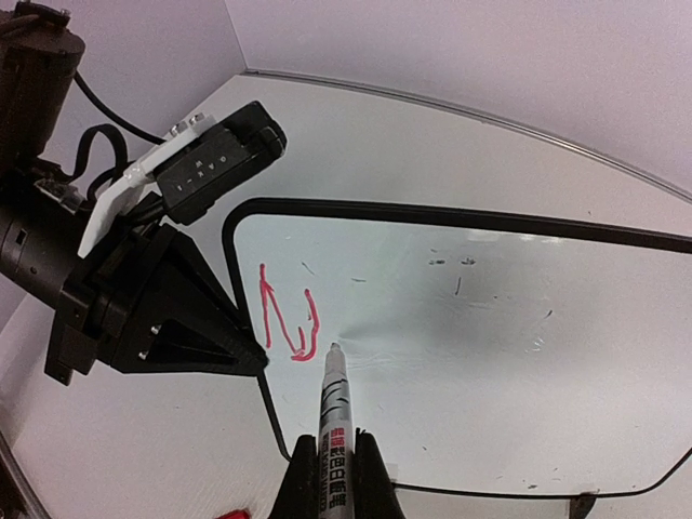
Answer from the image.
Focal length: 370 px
[INFO] the point at 264,344 distance from viewpoint: 18.4 cm.
[INFO] the point at 137,421 distance from viewpoint: 31.0 cm.
[INFO] the point at 94,489 distance from viewpoint: 27.2 cm.
[INFO] the point at 539,110 distance from viewpoint: 44.5 cm.
[INFO] the point at 220,136 distance from viewpoint: 12.1 cm.
[INFO] the point at 373,360 distance from viewpoint: 17.0 cm.
[INFO] sensor-to-point at 146,322 distance: 15.1 cm.
